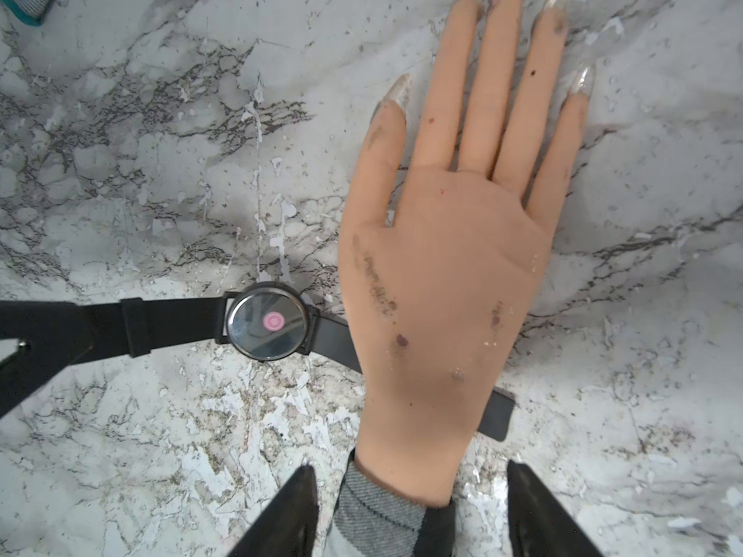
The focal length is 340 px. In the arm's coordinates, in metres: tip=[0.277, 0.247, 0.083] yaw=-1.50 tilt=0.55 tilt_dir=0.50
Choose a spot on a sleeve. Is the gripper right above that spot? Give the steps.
Sleeve: pixel (389, 544)
Where the gripper would land: (426, 442)
Error right in the picture ≈ -0.013 m
Error up in the picture ≈ -0.035 m
Picture right, in the arm's axes = (cos(yaw), sin(yaw)) = (cos(-1.50), sin(-1.50)) = (0.071, -0.997)
Picture up, in the arm's axes = (-sin(yaw), cos(yaw)) = (0.997, 0.071)
Move = error right · picture right + error up · picture up = -0.013 · (0.071, -0.997) + (-0.035) · (0.997, 0.071) = (-0.036, 0.010) m
Goal = tip + move = (0.277, 0.247) + (-0.036, 0.010) = (0.241, 0.257) m
Distance to move = √((-0.036)² + 0.010²) = 0.037 m
Lined up (within 0.02 m)? 0.037 ≥ 0.02, so no
